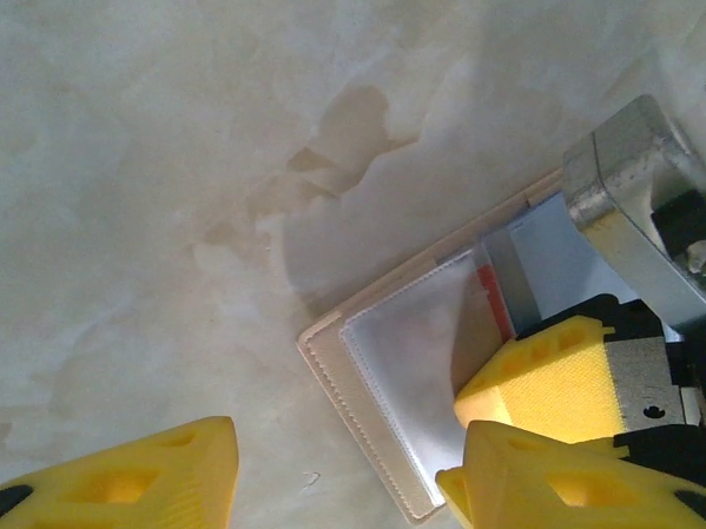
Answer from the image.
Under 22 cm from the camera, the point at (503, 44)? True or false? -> True.
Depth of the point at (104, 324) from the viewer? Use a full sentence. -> The distance between the camera and the point at (104, 324) comes out to 14.6 cm.
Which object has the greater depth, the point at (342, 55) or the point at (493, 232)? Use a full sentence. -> Of the pair the point at (342, 55) and the point at (493, 232), the one farther out is the point at (493, 232).
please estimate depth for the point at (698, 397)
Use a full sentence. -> The depth of the point at (698, 397) is 12.4 cm.
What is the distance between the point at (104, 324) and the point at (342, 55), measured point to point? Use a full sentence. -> Between the point at (104, 324) and the point at (342, 55), the distance is 11.5 cm.
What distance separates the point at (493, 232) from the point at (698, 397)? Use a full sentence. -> Measured in 3D, the distance from the point at (493, 232) to the point at (698, 397) is 8.1 cm.
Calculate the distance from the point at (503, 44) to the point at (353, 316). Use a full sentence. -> Measured in 3D, the distance from the point at (503, 44) to the point at (353, 316) is 11.0 cm.
